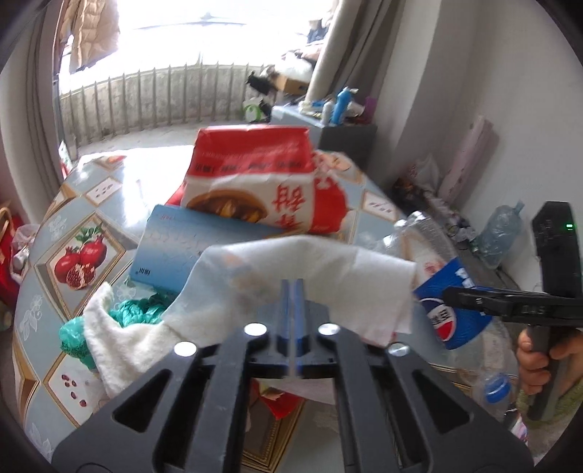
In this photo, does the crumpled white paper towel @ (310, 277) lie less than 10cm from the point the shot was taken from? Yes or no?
no
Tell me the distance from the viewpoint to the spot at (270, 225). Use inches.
7
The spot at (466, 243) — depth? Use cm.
119
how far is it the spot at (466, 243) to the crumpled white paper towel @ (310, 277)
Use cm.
157
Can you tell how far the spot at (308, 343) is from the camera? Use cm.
8
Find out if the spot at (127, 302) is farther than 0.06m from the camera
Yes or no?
yes
